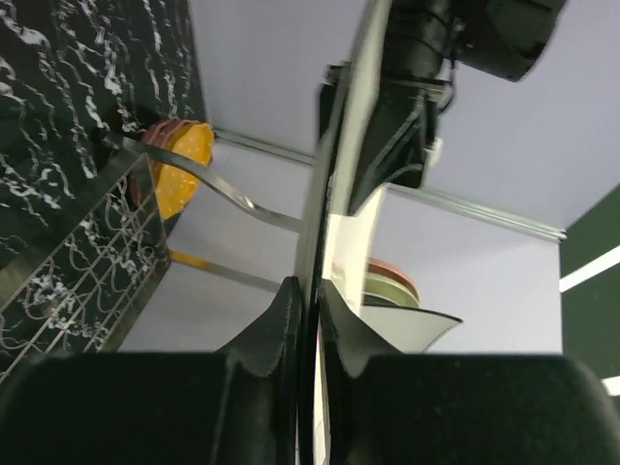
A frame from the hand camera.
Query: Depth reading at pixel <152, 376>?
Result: Estimated at 3.2cm.
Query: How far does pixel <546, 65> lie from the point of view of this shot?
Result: 65.6cm, roughly.
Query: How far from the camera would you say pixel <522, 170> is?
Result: It's about 85.5cm away.
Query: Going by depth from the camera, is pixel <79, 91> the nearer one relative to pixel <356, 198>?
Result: no
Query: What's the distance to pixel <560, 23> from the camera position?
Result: 59.8cm, roughly.
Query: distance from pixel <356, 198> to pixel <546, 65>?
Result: About 63.4cm.
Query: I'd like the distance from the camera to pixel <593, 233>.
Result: Around 210.7cm.
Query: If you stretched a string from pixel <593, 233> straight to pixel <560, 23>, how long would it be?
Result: Looks like 194.1cm.
